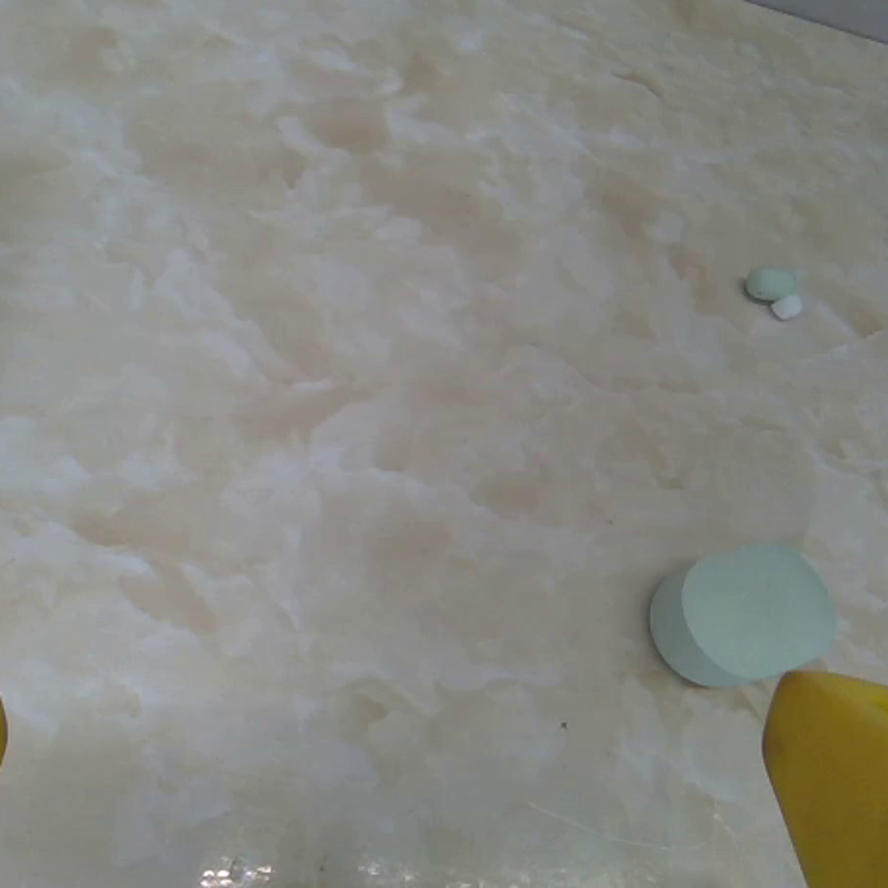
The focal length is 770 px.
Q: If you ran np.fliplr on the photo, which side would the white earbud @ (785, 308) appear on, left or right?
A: left
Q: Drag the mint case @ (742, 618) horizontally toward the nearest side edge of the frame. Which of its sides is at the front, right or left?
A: right
